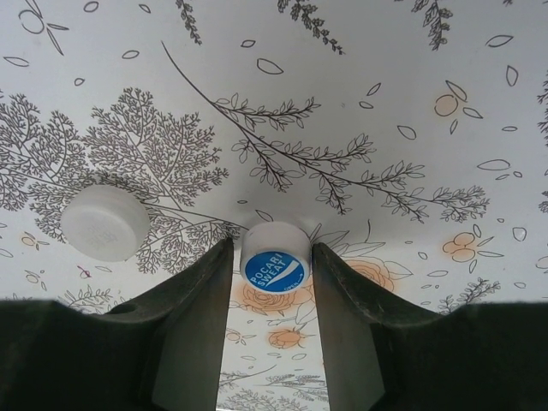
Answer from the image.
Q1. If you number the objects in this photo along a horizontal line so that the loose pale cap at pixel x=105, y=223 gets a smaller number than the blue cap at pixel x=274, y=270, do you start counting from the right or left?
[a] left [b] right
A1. a

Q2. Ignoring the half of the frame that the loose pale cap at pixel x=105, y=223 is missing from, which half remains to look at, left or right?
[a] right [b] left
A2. b

